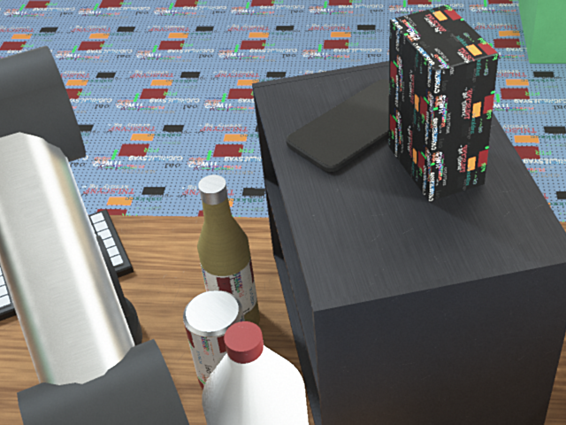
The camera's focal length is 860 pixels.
What's the camera's distance to the box at (440,100)?
approximately 29.0 inches
depth of the bottle at (225,249)
approximately 38.3 inches
In this picture, how far from the camera is the surface at (315,422)?
approximately 38.0 inches
What distance is the surface at (250,376) from the camera at?
approximately 27.0 inches
Kindly provide the distance between the bottle at (225,249) and the box at (440,100).
approximately 13.4 inches
i need the depth for the surface at (358,257)
approximately 30.3 inches
Between the surface at (103,235) and the surface at (23,310), which is at greater depth?
the surface at (103,235)
Which object, the surface at (451,100) or the surface at (271,179), has more distance to the camera?
the surface at (271,179)
